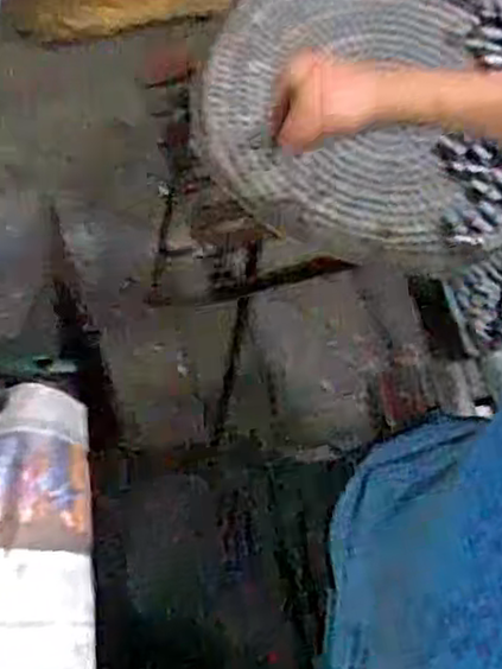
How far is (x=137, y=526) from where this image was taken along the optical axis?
70.2 centimetres

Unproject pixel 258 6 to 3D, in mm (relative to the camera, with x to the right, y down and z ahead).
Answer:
(8, -340, 864)

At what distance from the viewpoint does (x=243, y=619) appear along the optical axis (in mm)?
668

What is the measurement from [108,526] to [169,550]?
5.3 centimetres

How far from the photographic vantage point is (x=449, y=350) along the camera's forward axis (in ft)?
2.57

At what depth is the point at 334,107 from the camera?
1.960ft

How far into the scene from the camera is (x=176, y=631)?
0.66m

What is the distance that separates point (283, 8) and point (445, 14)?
6.88 inches

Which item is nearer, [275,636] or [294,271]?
[275,636]

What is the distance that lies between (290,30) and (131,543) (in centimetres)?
53.4

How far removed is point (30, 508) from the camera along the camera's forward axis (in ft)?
1.94

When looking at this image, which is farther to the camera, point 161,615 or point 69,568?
point 161,615

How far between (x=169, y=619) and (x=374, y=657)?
0.18 meters

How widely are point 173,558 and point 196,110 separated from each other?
410 mm

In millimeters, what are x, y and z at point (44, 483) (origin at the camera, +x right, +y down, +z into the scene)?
(-145, 104, 603)

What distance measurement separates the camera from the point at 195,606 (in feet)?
2.21

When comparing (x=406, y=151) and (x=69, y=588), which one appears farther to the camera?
(x=406, y=151)

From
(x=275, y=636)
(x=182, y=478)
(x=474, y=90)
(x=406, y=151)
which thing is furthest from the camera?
(x=406, y=151)

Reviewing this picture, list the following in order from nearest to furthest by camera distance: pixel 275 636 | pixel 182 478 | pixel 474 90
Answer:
pixel 474 90
pixel 275 636
pixel 182 478

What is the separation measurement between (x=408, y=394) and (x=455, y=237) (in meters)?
0.15

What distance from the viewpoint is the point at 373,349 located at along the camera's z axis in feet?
2.60

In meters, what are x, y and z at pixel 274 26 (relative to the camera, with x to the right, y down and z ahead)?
(0.025, -0.319, 0.862)

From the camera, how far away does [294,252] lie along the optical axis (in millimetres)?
792
